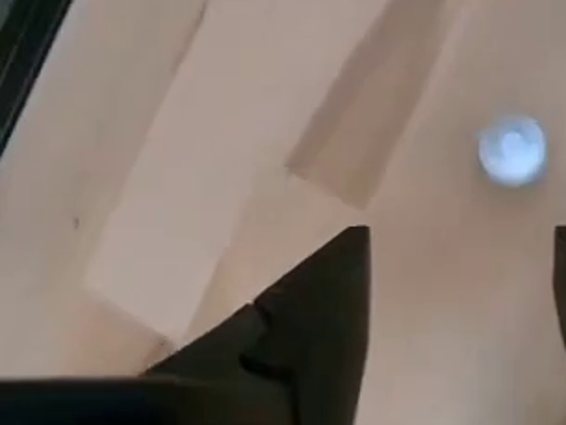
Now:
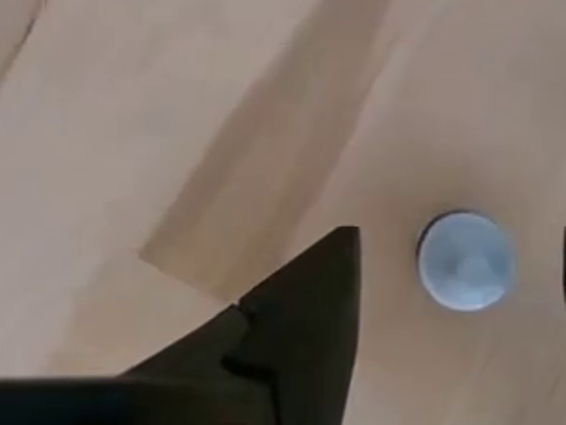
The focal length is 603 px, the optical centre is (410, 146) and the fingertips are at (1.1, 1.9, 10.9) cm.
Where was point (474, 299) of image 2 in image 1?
[522, 177]
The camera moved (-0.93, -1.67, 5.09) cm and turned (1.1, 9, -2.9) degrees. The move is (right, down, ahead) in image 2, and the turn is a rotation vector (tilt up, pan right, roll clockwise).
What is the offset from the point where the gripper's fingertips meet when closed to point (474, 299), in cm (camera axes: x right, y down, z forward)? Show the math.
Match in image 1: (522, 177)
Lens distortion: small
Without the rotation = (522, 177) rotated by (-1.1, -9, 2.9) degrees = (424, 191)
Parallax in y = 191 − 299 = -108 px
Pixels from centre = 191 − 146 = 45 px
Depth = (focal length × move down − pixels from centre × move ahead) ÷ parallax = (603 × (-1.67) − 45 × 5.09) ÷ (-108) = (-1007.01 − 229.05) ÷ (-108) = -1236.06 ÷ (-108) = 11.4 cm
Right of the camera = (x − centre x) × depth ÷ focal length = (474 − 410) × 11.4 ÷ 603 = 1.2 cm
Down from the camera = (y − centre y) × depth ÷ focal length = (299 − 146) × 11.4 ÷ 603 = 2.9 cm
Offset = (right, down, depth) − fingertips = (1.2, 2.9, 11.4) − (1.1, 1.9, 10.9) = (0.1, 1.0, 0.5) cm
Is that point where the fingertips would close? maybe
